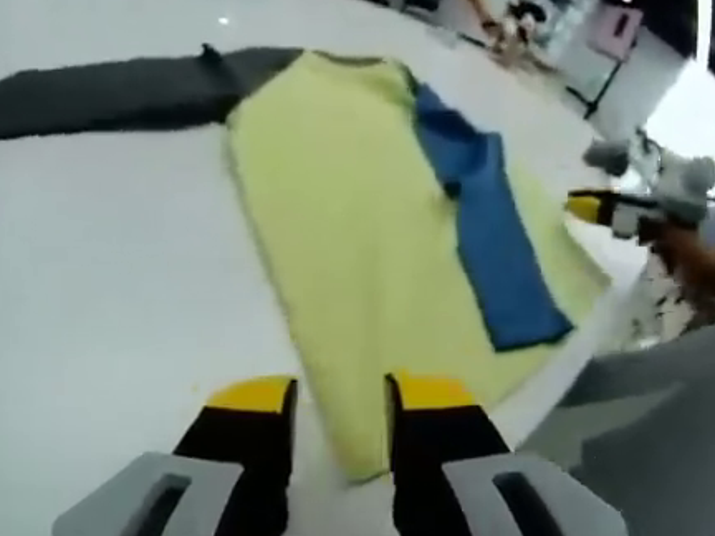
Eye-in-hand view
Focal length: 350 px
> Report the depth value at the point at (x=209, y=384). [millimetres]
About 138 millimetres from the camera.
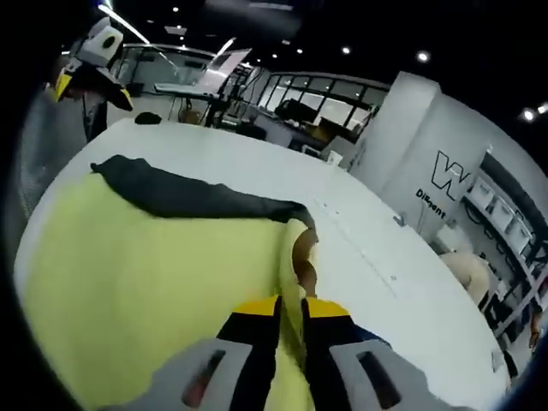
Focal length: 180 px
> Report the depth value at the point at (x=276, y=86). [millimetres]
About 5223 millimetres from the camera.
